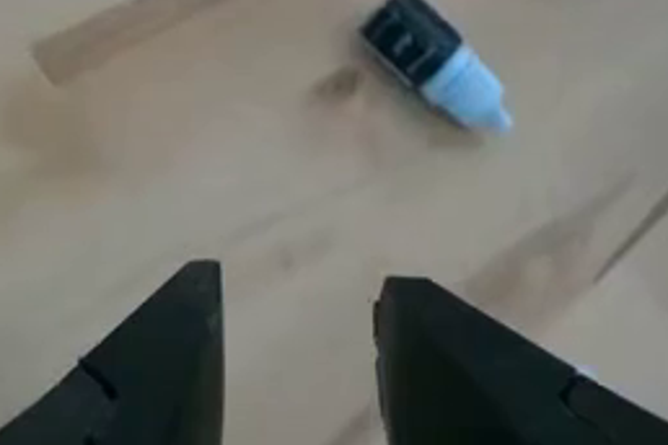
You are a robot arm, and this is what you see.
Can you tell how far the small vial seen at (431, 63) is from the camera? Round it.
It's 22 centimetres away.
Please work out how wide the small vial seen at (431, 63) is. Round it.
Looks like 2 centimetres.
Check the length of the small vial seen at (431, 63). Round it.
Best guess, 5 centimetres.
